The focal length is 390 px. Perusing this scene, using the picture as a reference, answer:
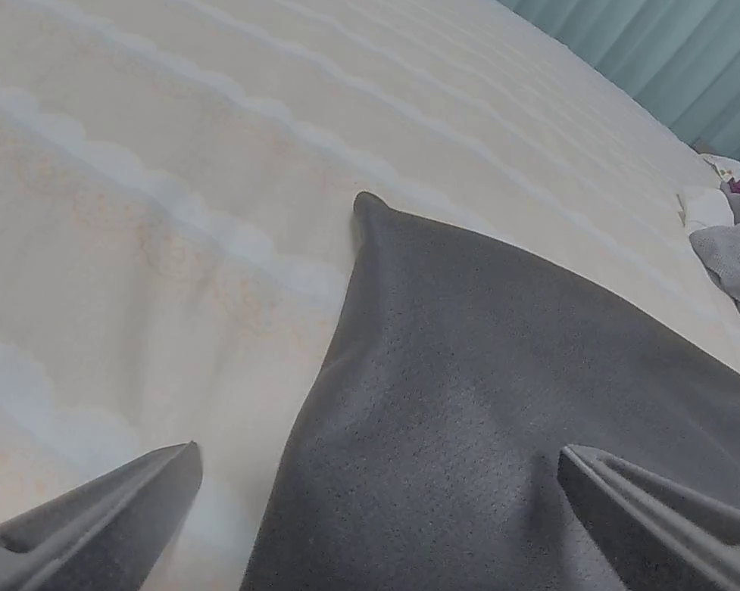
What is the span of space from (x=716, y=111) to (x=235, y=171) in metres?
1.848

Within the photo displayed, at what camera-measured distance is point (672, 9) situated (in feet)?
3.036

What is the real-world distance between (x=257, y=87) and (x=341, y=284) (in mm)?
121

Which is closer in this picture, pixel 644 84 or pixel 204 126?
pixel 204 126

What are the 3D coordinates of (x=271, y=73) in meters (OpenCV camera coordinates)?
(-0.055, -0.121, 0.192)

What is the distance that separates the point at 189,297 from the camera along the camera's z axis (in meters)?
0.109

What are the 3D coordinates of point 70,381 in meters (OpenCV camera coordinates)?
(-0.074, 0.022, 0.082)

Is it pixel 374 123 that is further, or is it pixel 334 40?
pixel 334 40

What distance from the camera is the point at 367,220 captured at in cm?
14.9

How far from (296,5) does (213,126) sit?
19.6 centimetres

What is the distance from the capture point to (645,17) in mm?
984

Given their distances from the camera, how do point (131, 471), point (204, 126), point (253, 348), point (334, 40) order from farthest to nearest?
1. point (334, 40)
2. point (204, 126)
3. point (253, 348)
4. point (131, 471)

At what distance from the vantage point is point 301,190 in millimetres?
151

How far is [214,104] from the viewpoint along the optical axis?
0.527 ft

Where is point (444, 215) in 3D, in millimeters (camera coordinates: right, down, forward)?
(35, -38, 181)

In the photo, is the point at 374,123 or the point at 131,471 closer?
the point at 131,471

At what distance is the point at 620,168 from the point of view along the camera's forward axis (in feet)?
1.241

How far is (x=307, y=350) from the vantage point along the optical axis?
11.5cm

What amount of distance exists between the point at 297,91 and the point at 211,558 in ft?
0.670

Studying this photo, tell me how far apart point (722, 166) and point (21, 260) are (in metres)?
1.555

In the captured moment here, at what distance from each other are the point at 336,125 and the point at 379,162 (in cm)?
3.1

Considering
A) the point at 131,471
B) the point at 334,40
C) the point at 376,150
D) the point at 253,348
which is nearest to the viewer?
the point at 131,471

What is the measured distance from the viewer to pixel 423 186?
0.612ft
